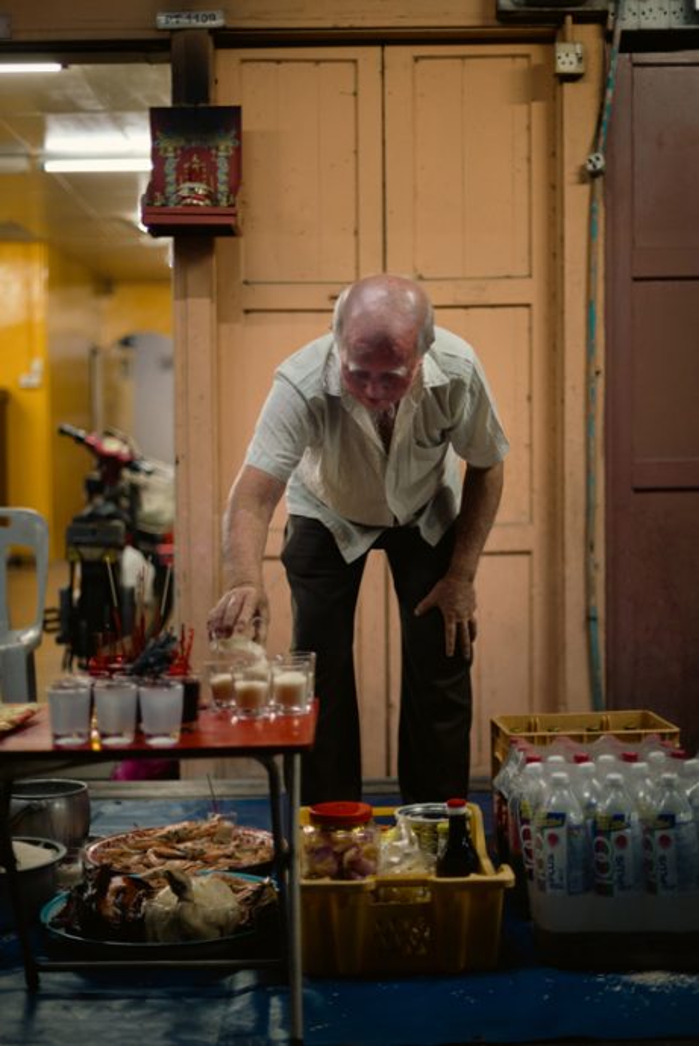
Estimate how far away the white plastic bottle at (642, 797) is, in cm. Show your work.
Edges: (627, 765), (647, 819)
True size ≈ 13.4 cm
Size in the image = √((647 − 627)² + (819 − 765)²) = 58 px
Focal length ≈ 1240 px
Distance = focal length × true size / size in the image = 1240 × 13.4 / 58 = 286.5 cm
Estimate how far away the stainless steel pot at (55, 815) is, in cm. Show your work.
Edges: (9, 815), (91, 815)
True size ≈ 22.7 cm
Size in the image = 91 − 9 = 82 px
Distance = focal length × true size / size in the image = 1240 × 22.7 / 82 = 343.3 cm
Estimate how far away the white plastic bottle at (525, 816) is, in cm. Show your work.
Edges: (540, 758), (526, 879)
True size ≈ 30.8 cm
Size in the image = √((540 − 526)² + (879 − 758)²) = 122 px
Distance = focal length × true size / size in the image = 1240 × 30.8 / 122 = 313.0 cm
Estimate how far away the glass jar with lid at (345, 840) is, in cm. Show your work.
Edges: (340, 801), (340, 880)
True size ≈ 17.8 cm
Size in the image = 880 − 801 = 79 px
Distance = focal length × true size / size in the image = 1240 × 17.8 / 79 = 279.4 cm
